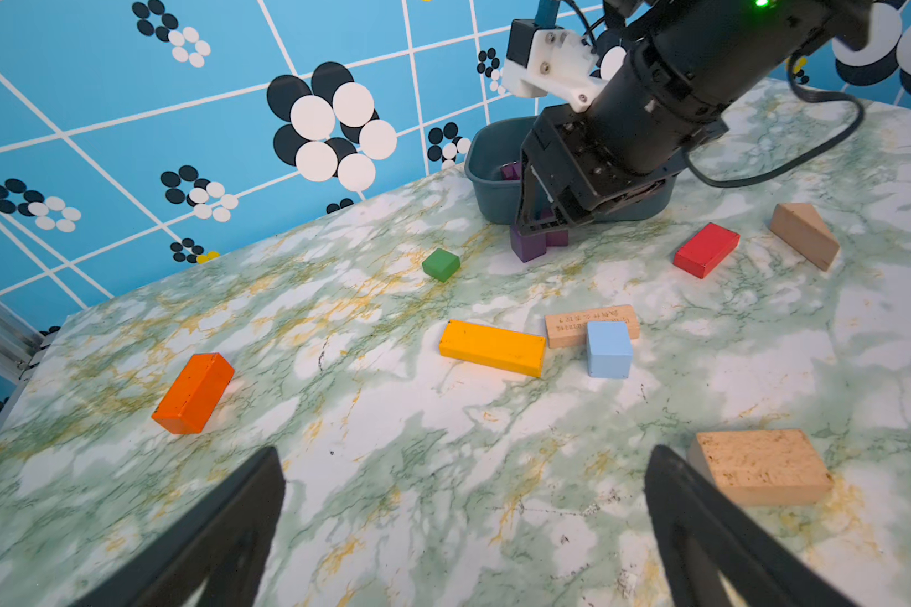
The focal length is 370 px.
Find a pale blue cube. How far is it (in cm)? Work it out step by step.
Position in the image: (609, 348)
Edge pixels: (587, 350), (632, 350)
Span in pixels = 632 − 587 = 45 px
Real span ≈ 3.2 cm
Distance from the camera = focal length × real span / span in pixels = 370 × 3.2 / 45 = 26.3 cm
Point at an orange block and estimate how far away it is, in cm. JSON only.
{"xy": [193, 393], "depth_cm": 32.4}
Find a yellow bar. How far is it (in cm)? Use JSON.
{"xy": [491, 347], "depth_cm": 32.1}
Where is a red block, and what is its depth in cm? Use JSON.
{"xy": [705, 250], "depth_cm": 35.5}
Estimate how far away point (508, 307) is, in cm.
36.9
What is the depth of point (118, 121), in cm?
42.0
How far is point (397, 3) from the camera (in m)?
0.472
